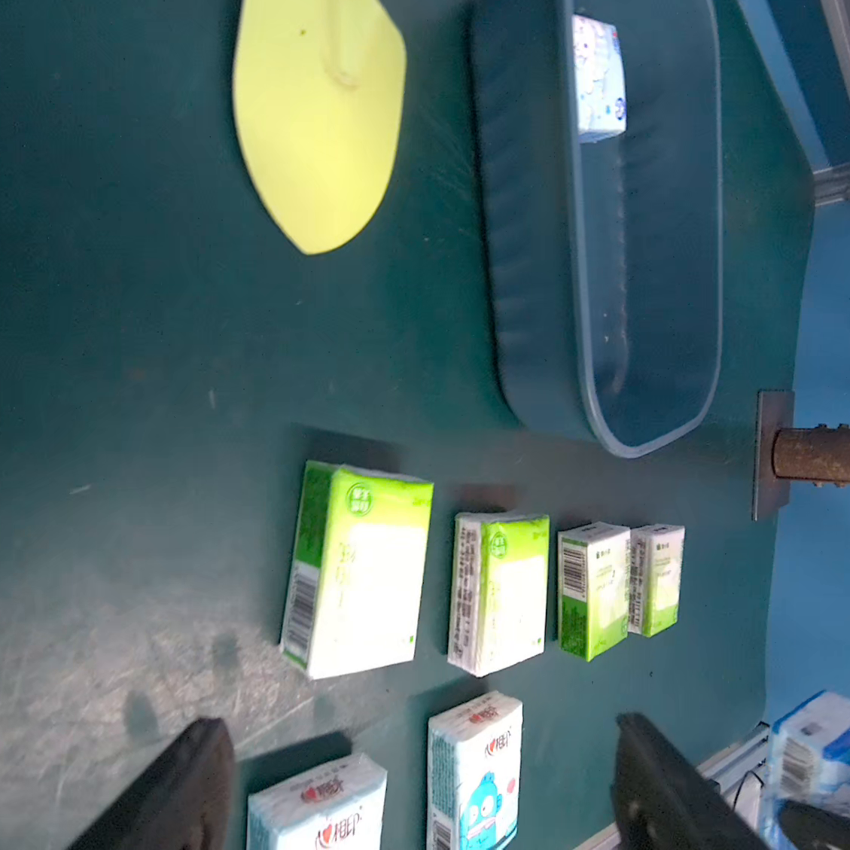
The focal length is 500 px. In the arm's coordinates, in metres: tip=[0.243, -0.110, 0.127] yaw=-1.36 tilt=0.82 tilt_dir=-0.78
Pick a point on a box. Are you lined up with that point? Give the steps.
Box: pixel (356, 578)
Spot straight below the gripper: (207, 563)
Offset right in the picture ≈ 0.046 m
Offset up in the picture ≈ -0.010 m
Picture right, in the arm's axes = (cos(yaw), sin(yaw)) = (cos(-1.36), sin(-1.36)) = (0.209, -0.978)
Picture up, in the arm's axes = (-sin(yaw), cos(yaw)) = (0.978, 0.209)
Move = offset right × picture right + offset up × picture up = 0.046 × (0.209, -0.978) + (-0.010) × (0.978, 0.209) = (0.000, -0.047) m
Target = tip + move = (0.243, -0.110) + (0.000, -0.047) = (0.243, -0.157) m
Length of the move = √(0.000² + (-0.047)²) = 0.047 m
Lined up (within 0.02 m)? 0.047 ≥ 0.02, so no
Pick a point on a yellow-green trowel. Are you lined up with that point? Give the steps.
Yellow-green trowel: pixel (321, 45)
Spot straight below the gripper: (207, 563)
Offset right in the picture ≈ 0.041 m
Offset up in the picture ≈ 0.179 m
Picture right, in the arm's axes = (cos(yaw), sin(yaw)) = (cos(-1.36), sin(-1.36)) = (0.209, -0.978)
Picture up, in the arm's axes = (-sin(yaw), cos(yaw)) = (0.978, 0.209)
Move = offset right × picture right + offset up × picture up = 0.041 × (0.209, -0.978) + 0.179 × (0.978, 0.209) = (0.184, -0.003) m
Target = tip + move = (0.243, -0.110) + (0.184, -0.003) = (0.427, -0.113) m
Length of the move = √(0.184² + (-0.003)²) = 0.184 m
Lined up (within 0.02 m)? 0.184 ≥ 0.02, so no
